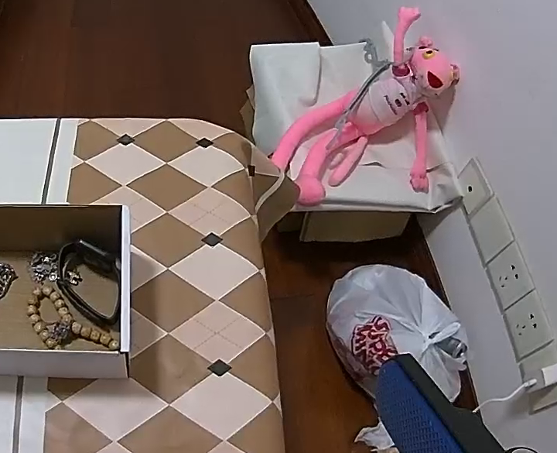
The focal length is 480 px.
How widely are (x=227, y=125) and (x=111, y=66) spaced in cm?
37.0

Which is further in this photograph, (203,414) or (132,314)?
(132,314)

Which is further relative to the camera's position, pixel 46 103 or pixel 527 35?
pixel 46 103

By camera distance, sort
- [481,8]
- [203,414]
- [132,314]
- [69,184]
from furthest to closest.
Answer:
[481,8] → [69,184] → [132,314] → [203,414]

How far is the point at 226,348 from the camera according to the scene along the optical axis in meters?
0.384

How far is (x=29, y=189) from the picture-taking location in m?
0.418

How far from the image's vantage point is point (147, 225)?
42.9cm

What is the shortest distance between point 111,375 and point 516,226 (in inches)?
26.15

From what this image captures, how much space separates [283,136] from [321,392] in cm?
47.0

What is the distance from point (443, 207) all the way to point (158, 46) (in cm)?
90.3

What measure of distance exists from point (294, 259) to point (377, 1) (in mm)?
641

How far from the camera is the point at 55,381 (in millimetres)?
331

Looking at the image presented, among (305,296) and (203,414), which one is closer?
(203,414)

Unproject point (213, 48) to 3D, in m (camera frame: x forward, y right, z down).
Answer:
(1.331, -0.178, -0.524)

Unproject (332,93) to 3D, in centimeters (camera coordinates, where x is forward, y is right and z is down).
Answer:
(99.7, 12.2, -28.2)

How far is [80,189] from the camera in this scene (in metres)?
0.433

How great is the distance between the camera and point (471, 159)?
2.695 feet

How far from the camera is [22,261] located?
37.5cm

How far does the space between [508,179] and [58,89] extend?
1060mm

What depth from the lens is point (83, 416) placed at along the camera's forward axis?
1.061 feet

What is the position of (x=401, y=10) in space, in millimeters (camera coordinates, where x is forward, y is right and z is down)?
(840, 256, -409)

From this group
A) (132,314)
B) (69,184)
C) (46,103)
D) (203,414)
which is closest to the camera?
(203,414)

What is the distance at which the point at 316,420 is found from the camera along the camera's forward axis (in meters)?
0.803
